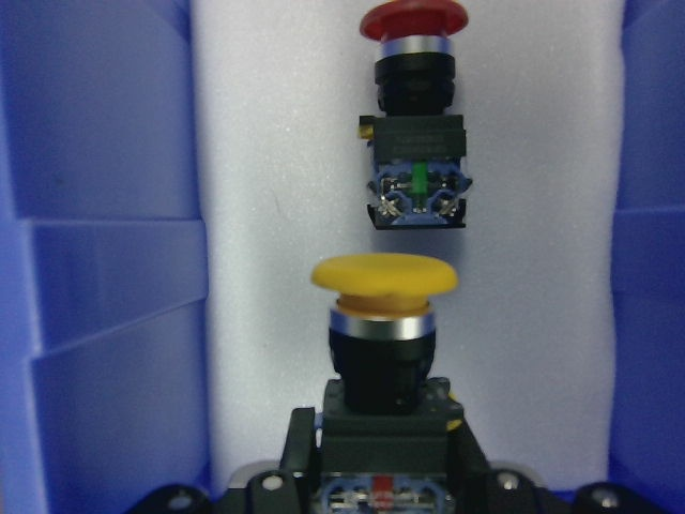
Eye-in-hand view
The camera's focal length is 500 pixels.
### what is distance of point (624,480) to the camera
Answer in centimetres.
About 19.7cm from the camera.

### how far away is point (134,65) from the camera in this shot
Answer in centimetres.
Looks like 15.6cm.

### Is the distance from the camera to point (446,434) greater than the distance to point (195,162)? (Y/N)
N

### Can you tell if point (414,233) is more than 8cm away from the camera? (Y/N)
Y

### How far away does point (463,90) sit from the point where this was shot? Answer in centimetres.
20.1cm from the camera.

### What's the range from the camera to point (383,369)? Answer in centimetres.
It's 12.6cm away.

